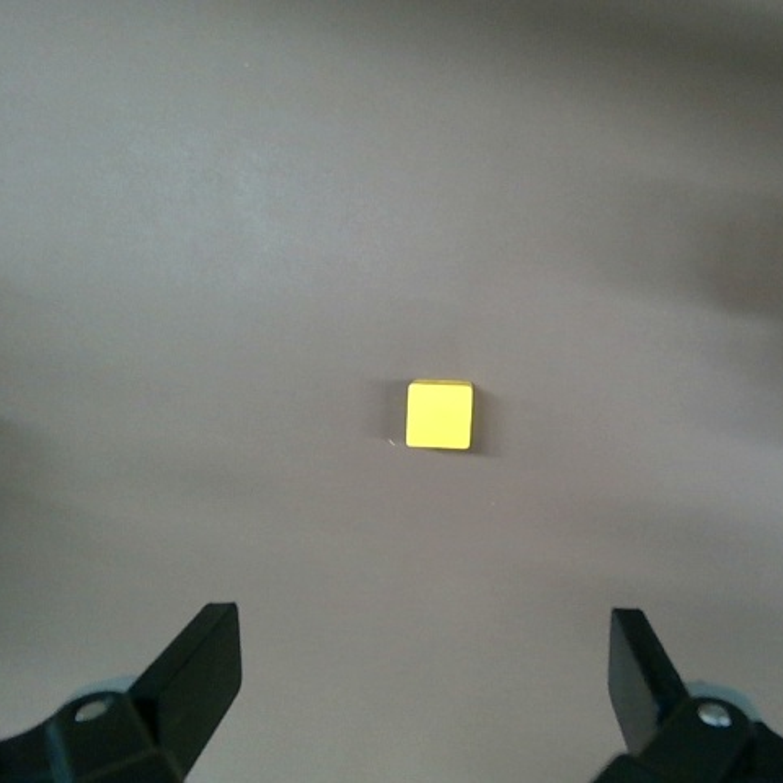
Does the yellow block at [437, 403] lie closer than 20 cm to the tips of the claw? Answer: no
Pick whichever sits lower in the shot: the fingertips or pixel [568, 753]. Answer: pixel [568, 753]
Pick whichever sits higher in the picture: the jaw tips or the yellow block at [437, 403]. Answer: the yellow block at [437, 403]
